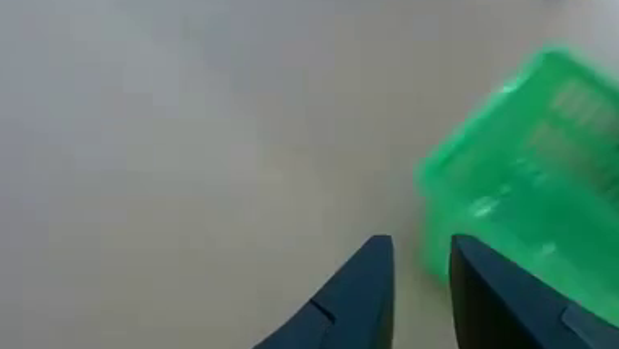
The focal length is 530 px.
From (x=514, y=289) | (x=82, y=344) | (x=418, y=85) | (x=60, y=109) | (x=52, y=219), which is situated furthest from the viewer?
(x=418, y=85)

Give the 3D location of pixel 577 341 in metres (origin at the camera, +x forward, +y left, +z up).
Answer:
(0.061, -0.033, -0.021)

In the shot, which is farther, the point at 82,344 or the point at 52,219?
the point at 52,219

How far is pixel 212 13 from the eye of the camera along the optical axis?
303 mm

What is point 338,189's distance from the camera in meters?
0.241

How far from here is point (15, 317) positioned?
0.648ft

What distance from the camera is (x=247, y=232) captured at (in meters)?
0.224

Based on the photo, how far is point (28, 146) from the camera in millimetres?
240

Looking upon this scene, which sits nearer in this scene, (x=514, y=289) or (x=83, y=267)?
(x=514, y=289)

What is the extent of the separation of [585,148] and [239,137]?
0.165 metres

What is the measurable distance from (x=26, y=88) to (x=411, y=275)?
7.54 inches

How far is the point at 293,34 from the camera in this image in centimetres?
30.0

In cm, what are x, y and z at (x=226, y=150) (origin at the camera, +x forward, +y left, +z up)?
(24.8, 3.6, 1.1)

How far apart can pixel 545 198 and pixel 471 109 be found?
0.063m

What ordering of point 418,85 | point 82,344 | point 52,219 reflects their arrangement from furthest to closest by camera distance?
1. point 418,85
2. point 52,219
3. point 82,344

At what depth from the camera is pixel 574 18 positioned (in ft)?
1.127

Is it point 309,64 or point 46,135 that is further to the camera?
point 309,64

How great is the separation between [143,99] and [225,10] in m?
0.078

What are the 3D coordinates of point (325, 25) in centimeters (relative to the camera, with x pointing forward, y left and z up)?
(30.8, -1.0, 8.6)

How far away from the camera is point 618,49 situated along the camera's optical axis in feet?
1.079

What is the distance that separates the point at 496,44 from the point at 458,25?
2.6cm

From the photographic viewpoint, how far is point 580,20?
34.3cm

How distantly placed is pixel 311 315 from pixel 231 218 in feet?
0.523
